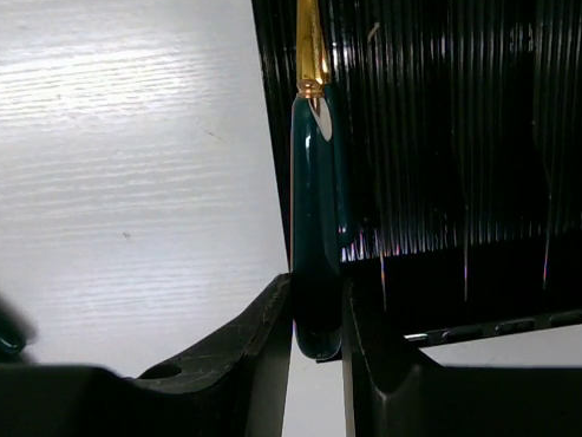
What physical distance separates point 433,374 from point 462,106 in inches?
8.51

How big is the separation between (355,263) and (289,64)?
107mm

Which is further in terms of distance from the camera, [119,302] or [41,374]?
[119,302]

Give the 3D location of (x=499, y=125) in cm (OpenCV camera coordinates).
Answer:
(10.6, -4.7, 22.7)

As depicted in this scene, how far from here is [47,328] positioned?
0.886 feet

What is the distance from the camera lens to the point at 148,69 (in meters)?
0.23

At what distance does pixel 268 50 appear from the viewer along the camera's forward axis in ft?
0.66

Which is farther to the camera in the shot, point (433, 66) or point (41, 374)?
point (433, 66)

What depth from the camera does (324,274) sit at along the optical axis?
137 mm

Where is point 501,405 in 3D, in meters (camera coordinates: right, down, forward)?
(0.015, 0.013, 0.031)

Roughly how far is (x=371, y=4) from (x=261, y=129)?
7.9cm

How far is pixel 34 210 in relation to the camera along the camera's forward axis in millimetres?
248

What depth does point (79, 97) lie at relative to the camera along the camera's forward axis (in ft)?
0.76

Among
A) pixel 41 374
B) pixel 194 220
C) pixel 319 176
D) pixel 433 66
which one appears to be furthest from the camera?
pixel 194 220

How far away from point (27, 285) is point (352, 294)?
213mm

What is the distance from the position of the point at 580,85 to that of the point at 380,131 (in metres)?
0.10

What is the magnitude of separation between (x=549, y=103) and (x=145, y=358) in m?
0.26

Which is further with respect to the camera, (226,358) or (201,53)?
(201,53)

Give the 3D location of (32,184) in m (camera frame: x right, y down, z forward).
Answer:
(-0.129, -0.017, 0.243)

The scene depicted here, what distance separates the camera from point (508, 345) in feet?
0.92

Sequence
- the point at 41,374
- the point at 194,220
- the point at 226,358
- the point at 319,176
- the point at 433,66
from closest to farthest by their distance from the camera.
1. the point at 41,374
2. the point at 226,358
3. the point at 319,176
4. the point at 433,66
5. the point at 194,220

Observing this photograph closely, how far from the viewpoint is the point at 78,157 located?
0.785 feet

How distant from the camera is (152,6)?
21.7 cm
